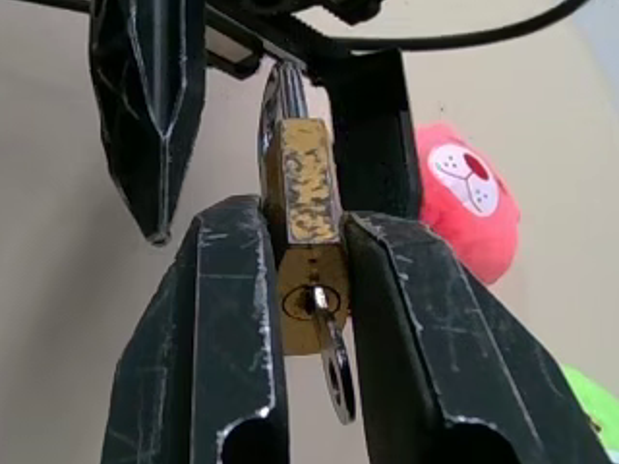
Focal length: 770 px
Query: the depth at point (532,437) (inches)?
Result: around 2.5 inches
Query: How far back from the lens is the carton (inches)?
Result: not in the image
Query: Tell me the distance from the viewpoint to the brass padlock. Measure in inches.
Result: around 3.8 inches
